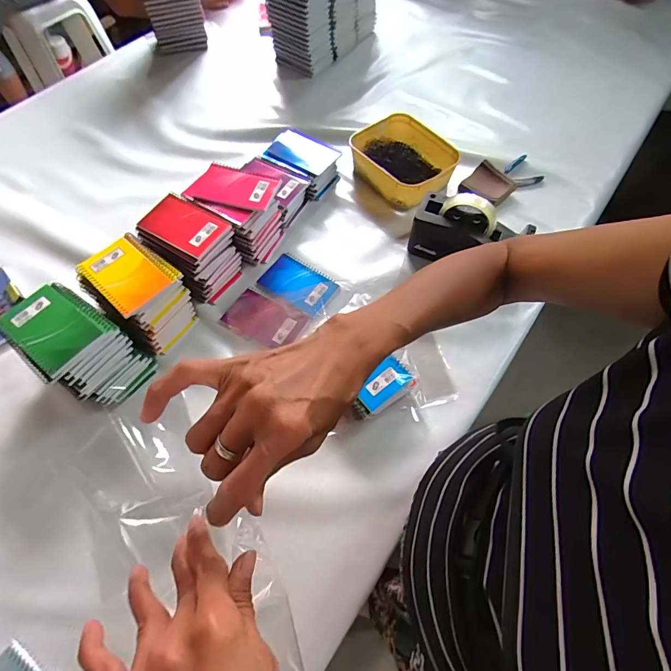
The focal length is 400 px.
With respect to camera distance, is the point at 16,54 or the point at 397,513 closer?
the point at 397,513

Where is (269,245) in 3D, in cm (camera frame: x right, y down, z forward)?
(-13.0, -17.7, 77.6)

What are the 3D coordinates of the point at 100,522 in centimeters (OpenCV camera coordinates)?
(-32.0, 25.4, 53.8)

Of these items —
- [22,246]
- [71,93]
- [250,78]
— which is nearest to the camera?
[22,246]

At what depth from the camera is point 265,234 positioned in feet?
2.392

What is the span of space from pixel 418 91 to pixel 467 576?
1.165 metres

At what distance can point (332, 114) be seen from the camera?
99.9cm

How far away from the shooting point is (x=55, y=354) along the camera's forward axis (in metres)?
0.515

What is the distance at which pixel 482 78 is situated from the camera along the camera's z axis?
1070mm

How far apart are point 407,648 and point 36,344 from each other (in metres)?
0.591

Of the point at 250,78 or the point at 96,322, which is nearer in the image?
the point at 96,322

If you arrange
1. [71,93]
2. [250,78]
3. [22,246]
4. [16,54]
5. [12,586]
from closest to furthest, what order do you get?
[12,586]
[22,246]
[71,93]
[250,78]
[16,54]

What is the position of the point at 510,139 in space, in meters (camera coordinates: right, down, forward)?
(0.425, -0.475, 0.959)

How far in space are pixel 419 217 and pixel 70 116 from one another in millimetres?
887

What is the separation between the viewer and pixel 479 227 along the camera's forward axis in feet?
2.238

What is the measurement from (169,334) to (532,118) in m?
1.058

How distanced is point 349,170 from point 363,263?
0.873 ft

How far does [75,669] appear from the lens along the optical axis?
18.15 inches

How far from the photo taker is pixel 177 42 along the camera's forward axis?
1.100 meters

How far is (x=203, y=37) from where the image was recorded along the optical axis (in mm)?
1101

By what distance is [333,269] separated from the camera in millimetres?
733

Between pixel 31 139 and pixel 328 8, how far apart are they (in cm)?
77.9
